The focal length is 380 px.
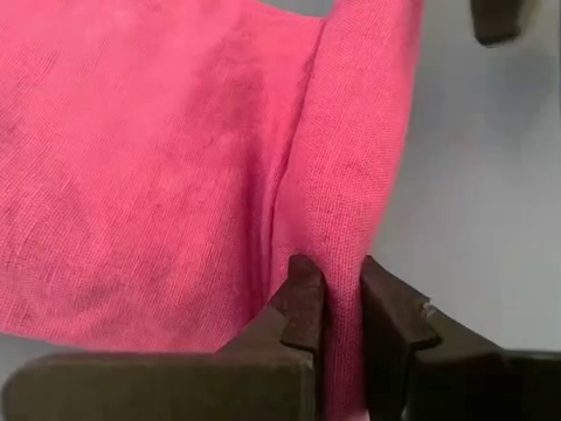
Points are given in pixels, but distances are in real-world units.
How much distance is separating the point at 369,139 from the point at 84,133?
0.090m

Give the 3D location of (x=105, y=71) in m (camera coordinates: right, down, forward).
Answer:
(-0.059, -0.047, 0.131)

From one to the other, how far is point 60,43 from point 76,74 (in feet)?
0.039

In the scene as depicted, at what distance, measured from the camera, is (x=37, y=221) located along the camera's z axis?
0.111 meters

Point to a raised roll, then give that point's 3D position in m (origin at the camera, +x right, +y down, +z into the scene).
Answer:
(358, 139), at (0.021, -0.019, 0.103)

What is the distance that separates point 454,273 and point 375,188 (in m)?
0.062

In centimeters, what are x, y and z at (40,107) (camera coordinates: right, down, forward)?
(-7.5, -3.3, 12.3)

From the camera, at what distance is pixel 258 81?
138 millimetres

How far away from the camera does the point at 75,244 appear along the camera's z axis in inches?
4.41

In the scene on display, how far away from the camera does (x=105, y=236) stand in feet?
0.376

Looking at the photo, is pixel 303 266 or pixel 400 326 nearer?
pixel 400 326

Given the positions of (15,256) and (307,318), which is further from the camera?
(15,256)

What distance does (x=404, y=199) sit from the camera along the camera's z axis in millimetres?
142

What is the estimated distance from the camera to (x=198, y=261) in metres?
0.118

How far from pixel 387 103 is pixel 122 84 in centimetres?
8.8

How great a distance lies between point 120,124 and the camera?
0.418ft

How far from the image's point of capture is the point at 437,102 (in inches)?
6.17

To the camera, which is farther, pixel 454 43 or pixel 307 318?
pixel 454 43
